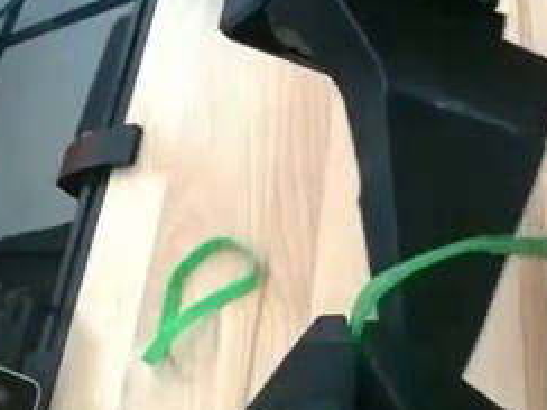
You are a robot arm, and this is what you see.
Prompt: Which is further off, the surface at <28, 330> or the surface at <43, 115>? Return JSON.
Response: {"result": "surface at <43, 115>"}

Prompt: Which is further off, the surface at <193, 278> or the surface at <10, 5>? Return JSON.
Response: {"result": "surface at <10, 5>"}

Prompt: Which is further off, the surface at <59, 3> or the surface at <151, 319>? Return JSON.
Response: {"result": "surface at <59, 3>"}

Prompt: Please tell me the depth of the surface at <397, 1> as seen from the camera. (in metres) Return JSON.
Response: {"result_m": 0.137}

